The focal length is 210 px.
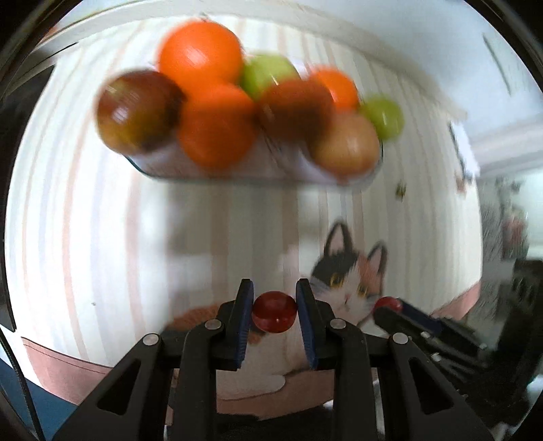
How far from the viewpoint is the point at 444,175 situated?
12.48 inches

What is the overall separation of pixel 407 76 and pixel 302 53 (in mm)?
265

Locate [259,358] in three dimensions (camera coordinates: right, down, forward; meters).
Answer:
(-0.013, 0.131, 0.182)

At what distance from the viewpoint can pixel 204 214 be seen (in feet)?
0.58

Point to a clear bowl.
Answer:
[204, 170]

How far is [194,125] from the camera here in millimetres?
117

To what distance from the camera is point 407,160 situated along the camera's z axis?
10.68 inches

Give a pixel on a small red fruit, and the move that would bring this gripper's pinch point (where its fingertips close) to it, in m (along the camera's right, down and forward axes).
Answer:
(274,312), offset (0.001, 0.015, -0.012)

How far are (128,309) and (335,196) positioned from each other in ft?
0.80

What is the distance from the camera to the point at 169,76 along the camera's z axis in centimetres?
10.9

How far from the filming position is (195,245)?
17.4 cm

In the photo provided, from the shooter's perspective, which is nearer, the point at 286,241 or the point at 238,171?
the point at 238,171

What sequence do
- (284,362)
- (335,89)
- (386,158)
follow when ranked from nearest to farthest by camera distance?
(335,89), (284,362), (386,158)

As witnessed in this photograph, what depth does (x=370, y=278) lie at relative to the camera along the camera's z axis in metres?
0.23

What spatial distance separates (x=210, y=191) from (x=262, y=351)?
0.537 feet

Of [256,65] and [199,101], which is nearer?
[199,101]

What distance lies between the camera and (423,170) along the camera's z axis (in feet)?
0.94

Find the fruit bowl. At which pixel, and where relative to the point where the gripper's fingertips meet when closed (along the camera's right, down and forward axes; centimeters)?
(258, 170), offset (-1.3, -8.9, 5.4)

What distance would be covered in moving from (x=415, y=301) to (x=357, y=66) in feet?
1.35

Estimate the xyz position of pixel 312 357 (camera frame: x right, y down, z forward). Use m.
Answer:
(0.016, 0.051, 0.070)
